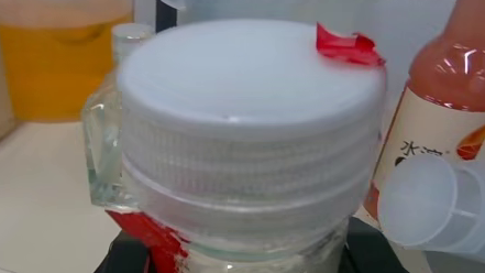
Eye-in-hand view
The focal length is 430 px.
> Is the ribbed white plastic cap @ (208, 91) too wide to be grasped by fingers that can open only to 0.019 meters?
Yes.
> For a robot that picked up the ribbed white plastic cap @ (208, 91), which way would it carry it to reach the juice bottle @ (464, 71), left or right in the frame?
right
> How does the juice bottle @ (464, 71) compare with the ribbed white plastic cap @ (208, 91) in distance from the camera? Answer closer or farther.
farther
